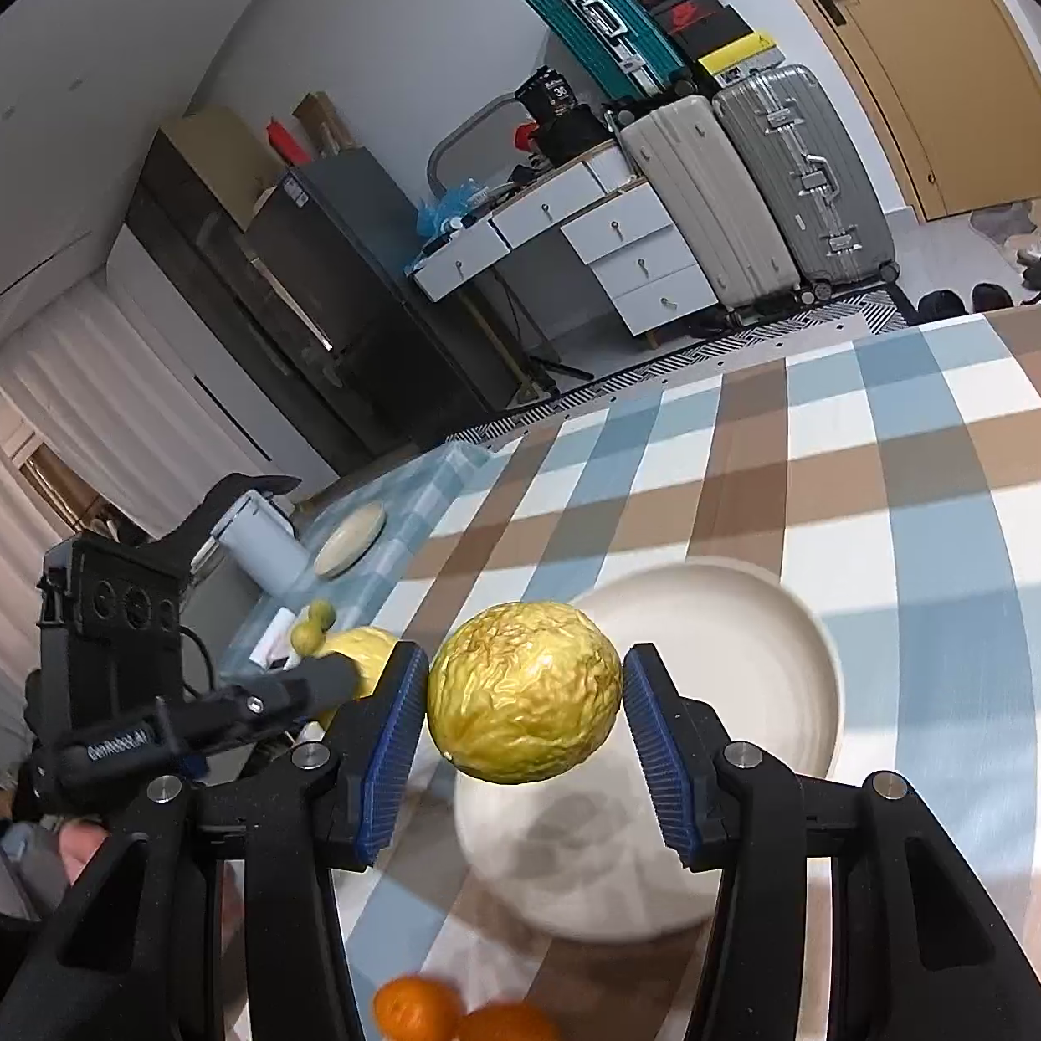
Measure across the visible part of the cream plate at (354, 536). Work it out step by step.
True size ≈ 16.6 cm
Edges: (318, 575), (381, 505)
Size in pixels = √((381 - 318)² + (575 - 505)²) = 94 px
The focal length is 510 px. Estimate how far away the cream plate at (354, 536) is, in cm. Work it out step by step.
Distance = focal length · true size / size in pixels = 510 · 16.6 / 94 = 90.1 cm
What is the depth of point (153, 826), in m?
0.051
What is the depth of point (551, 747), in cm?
9.7
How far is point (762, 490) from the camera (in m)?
0.271
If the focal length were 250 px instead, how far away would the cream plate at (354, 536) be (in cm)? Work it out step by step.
Distance = focal length · true size / size in pixels = 250 · 16.6 / 94 = 44.1 cm
